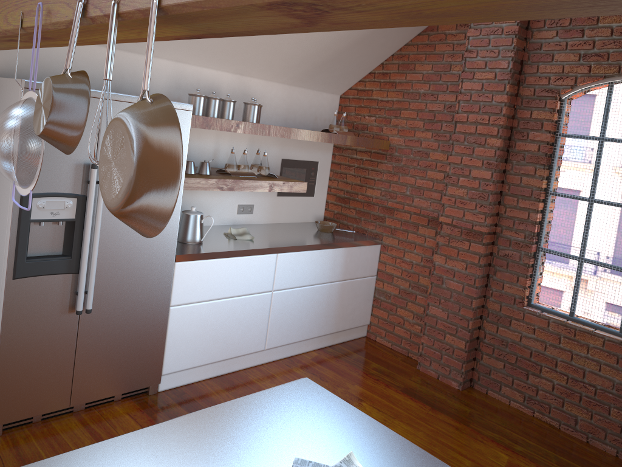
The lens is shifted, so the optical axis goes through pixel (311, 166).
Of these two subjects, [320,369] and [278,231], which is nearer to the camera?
[320,369]

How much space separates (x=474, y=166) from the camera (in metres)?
3.87

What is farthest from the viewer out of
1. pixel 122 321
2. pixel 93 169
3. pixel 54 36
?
pixel 122 321

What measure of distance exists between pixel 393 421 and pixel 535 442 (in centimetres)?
87

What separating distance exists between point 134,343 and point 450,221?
232 cm

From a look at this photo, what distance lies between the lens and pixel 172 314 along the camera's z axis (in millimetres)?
3248

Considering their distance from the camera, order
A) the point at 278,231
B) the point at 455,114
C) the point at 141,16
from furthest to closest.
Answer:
the point at 278,231
the point at 455,114
the point at 141,16

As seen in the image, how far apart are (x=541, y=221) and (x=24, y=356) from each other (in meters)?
3.25

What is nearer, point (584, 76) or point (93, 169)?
point (93, 169)

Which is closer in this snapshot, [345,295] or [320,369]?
[320,369]

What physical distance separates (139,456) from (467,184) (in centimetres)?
310

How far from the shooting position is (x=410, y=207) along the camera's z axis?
439cm

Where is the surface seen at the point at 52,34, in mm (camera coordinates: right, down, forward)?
(-718, -364, 1484)

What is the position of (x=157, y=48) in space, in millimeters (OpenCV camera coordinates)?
(-1042, -797, 3617)

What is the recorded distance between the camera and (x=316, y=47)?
4.16 meters

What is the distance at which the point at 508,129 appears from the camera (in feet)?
12.4

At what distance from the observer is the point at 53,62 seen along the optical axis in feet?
10.7

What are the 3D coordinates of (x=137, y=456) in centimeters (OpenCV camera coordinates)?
(-41, 68, 125)

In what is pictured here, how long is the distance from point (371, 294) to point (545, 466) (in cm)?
186

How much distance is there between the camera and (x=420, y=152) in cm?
436

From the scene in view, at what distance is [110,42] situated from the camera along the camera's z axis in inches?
41.8

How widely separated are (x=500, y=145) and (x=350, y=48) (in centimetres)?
141

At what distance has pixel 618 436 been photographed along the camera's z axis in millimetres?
3247
